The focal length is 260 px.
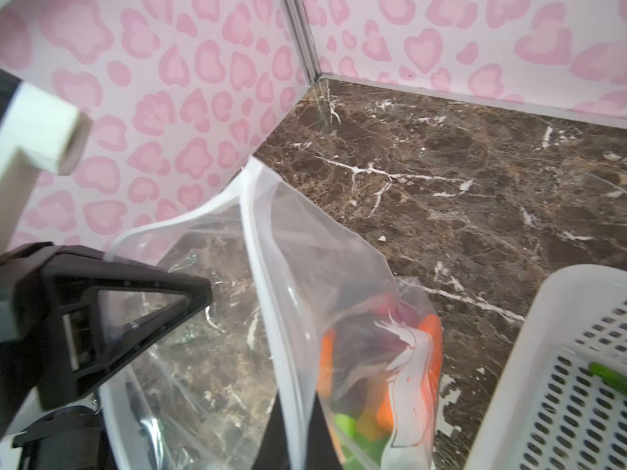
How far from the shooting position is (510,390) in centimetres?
20.8

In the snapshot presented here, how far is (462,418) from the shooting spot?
0.289 metres

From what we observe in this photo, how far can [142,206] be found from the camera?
0.541 meters

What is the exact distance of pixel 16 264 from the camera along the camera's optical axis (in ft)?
0.372

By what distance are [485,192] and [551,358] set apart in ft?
0.683

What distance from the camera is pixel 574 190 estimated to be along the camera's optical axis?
364mm

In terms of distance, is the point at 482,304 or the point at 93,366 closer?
the point at 93,366

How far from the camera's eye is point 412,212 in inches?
16.46

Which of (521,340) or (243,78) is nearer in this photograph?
(521,340)

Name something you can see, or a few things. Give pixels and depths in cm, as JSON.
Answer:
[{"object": "zipper strip", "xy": [263, 285], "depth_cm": 8.6}]

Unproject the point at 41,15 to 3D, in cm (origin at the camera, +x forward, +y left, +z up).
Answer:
(34.3, 38.2, 28.8)

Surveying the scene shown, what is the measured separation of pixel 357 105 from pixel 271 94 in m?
0.231

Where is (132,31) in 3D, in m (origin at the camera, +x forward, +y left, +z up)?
(0.420, 0.304, 0.319)

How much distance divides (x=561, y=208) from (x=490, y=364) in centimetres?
21.1

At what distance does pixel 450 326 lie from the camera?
332 millimetres

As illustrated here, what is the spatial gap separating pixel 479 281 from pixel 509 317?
46mm

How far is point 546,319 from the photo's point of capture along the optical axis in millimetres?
223

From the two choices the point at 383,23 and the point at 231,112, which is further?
the point at 231,112
